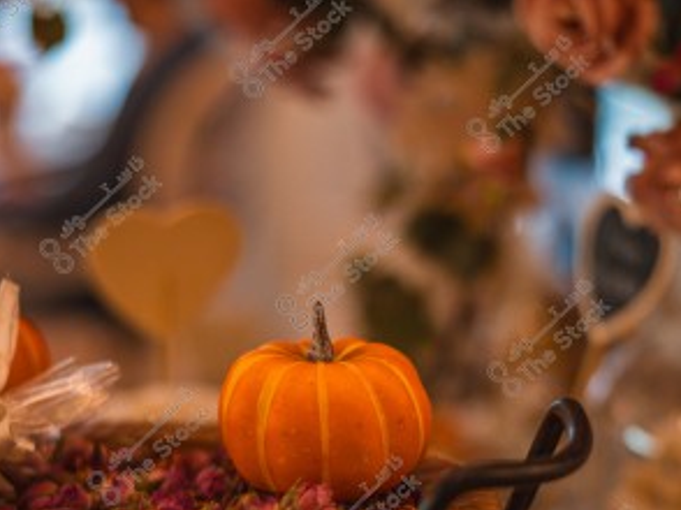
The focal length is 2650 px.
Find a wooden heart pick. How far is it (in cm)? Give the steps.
Pixel: (165, 265)
Opposite edges: (107, 302), (235, 221)
Span in the image = √((235 - 107)² + (302 - 221)²) = 151 px
Actual span ≈ 7.6 cm
Depth = focal length · actual span / span in the image = 2650 · 7.6 / 151 = 133.4 cm
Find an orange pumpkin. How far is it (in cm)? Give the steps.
Pixel: (325, 413)
Opposite edges: (221, 409), (429, 418)
Span in the image = √((429 - 221)² + (418 - 409)²) = 208 px
Actual span ≈ 7.2 cm
Depth = focal length · actual span / span in the image = 2650 · 7.2 / 208 = 91.7 cm
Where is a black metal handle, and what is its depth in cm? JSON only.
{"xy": [515, 476], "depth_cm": 84.1}
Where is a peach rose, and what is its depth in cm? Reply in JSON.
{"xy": [587, 1], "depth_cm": 108.9}
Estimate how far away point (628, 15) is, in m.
1.098
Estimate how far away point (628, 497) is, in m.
1.326
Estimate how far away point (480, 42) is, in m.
1.544
